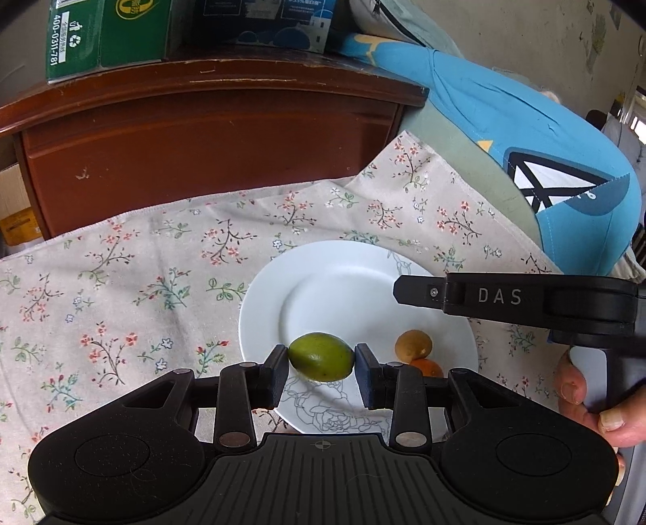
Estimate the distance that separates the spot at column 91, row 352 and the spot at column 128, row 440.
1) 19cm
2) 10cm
1
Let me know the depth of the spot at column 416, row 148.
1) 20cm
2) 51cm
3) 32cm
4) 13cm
3
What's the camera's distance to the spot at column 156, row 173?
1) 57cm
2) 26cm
2
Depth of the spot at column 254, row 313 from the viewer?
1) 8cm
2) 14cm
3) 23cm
3
